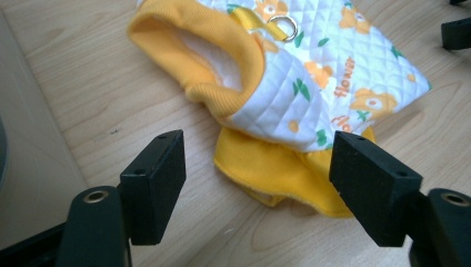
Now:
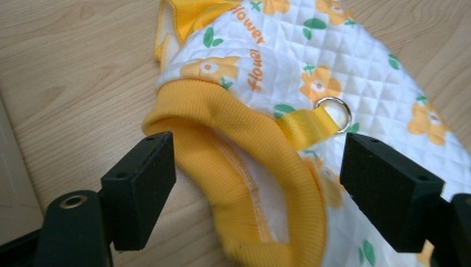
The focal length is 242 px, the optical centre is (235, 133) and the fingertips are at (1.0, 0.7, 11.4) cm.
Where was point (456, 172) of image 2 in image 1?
[379, 51]
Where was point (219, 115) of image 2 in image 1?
[185, 14]
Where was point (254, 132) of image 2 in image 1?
[212, 22]
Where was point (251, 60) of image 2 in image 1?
out of view
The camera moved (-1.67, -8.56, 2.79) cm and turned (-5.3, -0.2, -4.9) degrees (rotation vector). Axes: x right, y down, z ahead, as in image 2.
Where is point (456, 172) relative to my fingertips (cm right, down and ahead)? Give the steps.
Same point in image 1: (379, 51)
Lens distortion: small
With the camera's turn undone = (379, 51) rotated by (5.3, 0.2, 4.9) degrees = (393, 38)
Parallax in y = 38 - 172 = -134 px
Pixels from centre = 38 - 133 = -95 px
Depth = (focal length * move down - pixels from centre * move ahead) / parallax = (242 * (-8.56) - (-95) * 2.79) / (-134) = (-2071.52 - (-265.05)) / (-134) = -1806.47 / (-134) = 13.5 cm
Right of the camera = (x - centre x) * depth / focal length = (456 - 235) * 13.5 / 242 = 12.3 cm
Down from the camera = (y - centre y) * depth / focal length = (172 - 133) * 13.5 / 242 = 2.2 cm
From the fingertips = (right, down, depth) - fingertips = (12.3, 2.2, 13.5) - (1.0, 0.7, 11.4) = (11.3, 1.5, 2.1) cm
Between the fingers? no
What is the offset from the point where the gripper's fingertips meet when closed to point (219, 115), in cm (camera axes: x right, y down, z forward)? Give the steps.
Same point in image 1: (185, 14)
Lens distortion: small
With the camera's turn undone = (185, 14) rotated by (5.3, 0.2, 4.9) degrees = (195, -19)
Parallax in y = -19 - 115 = -134 px
Pixels from centre = -19 - 133 = -152 px
Depth = (focal length * move down - pixels from centre * move ahead) / parallax = (242 * (-8.56) - (-152) * 2.79) / (-134) = (-2071.52 - (-424.08)) / (-134) = -1647.44 / (-134) = 12.3 cm
Right of the camera = (x - centre x) * depth / focal length = (219 - 235) * 12.3 / 242 = -0.8 cm
Down from the camera = (y - centre y) * depth / focal length = (115 - 133) * 12.3 / 242 = -0.9 cm
From the fingertips = (right, down, depth) - fingertips = (-0.8, -0.9, 12.3) - (1.0, 0.7, 11.4) = (-1.8, -1.6, 0.9) cm
Between the fingers? maybe
